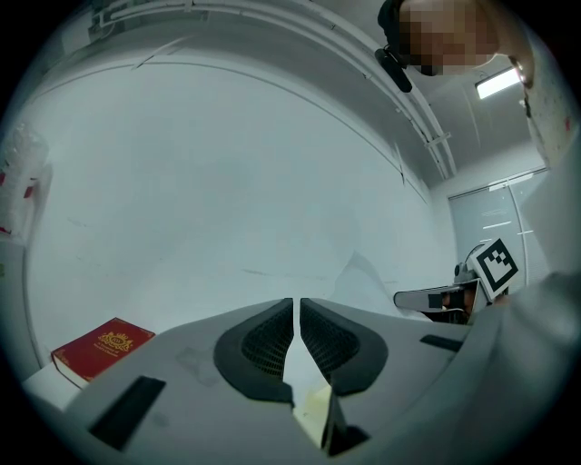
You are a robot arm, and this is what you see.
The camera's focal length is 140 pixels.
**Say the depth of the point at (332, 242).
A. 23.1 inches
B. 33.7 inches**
A

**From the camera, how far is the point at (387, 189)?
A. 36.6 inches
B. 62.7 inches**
A

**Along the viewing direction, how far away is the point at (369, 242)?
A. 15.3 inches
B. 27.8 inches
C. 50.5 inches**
B

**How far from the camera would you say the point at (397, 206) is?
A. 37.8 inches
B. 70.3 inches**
A

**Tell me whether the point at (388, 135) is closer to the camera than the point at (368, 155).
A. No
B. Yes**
A

